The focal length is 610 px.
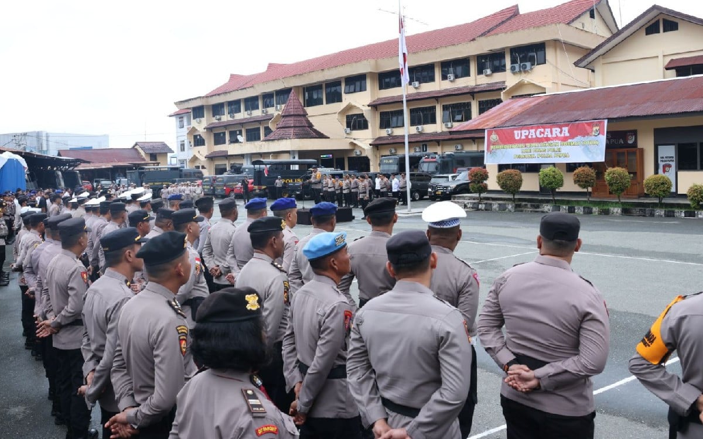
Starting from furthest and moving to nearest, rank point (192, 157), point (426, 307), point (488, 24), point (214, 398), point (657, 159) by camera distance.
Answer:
point (192, 157), point (488, 24), point (657, 159), point (426, 307), point (214, 398)

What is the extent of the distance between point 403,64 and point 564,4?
18906mm

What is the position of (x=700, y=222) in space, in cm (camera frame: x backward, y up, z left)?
(-1794, -9, -1027)

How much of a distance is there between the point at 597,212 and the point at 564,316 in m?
20.3

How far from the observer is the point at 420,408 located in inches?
113

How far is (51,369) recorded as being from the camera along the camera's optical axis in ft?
20.0

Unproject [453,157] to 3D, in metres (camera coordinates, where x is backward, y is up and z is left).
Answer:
(-34.31, 3.48, -5.72)

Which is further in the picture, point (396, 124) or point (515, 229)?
point (396, 124)

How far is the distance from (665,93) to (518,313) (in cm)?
2324

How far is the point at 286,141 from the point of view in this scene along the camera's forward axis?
150 ft

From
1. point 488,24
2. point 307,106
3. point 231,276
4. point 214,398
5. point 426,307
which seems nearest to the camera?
point 214,398

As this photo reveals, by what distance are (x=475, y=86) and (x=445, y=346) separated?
37.4m

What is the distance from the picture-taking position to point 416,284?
2.92 meters

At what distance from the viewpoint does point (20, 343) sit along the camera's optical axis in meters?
8.52

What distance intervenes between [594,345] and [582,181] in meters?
21.2

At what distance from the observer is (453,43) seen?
40.0m

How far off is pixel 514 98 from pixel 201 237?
1011 inches

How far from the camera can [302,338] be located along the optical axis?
371 centimetres

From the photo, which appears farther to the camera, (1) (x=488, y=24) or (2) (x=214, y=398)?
(1) (x=488, y=24)

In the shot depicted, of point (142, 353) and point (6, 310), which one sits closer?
point (142, 353)

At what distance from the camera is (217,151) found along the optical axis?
191 ft

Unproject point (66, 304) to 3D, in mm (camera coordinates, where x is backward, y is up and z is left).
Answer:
(-5320, -738, 2485)

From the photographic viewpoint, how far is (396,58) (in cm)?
4291
